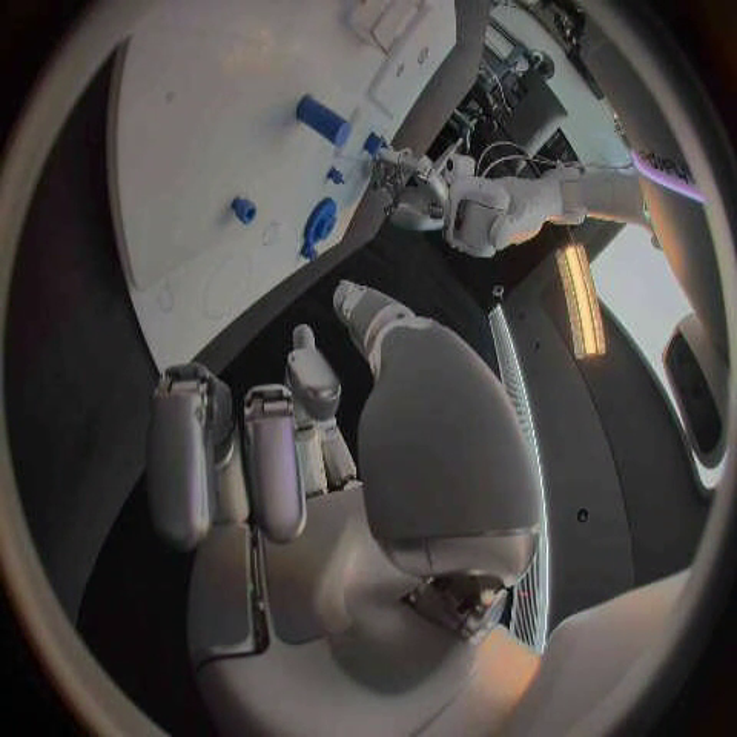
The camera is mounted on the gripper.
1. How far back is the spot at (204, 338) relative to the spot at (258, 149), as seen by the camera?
7.8 centimeters.
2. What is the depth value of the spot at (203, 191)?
8.7 centimeters.
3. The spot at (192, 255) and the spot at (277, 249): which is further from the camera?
The spot at (277, 249).
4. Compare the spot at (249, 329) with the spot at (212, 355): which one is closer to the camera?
The spot at (212, 355).
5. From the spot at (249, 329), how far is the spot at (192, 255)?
18.9 centimeters.
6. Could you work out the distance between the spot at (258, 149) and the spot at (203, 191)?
4.6 centimeters.
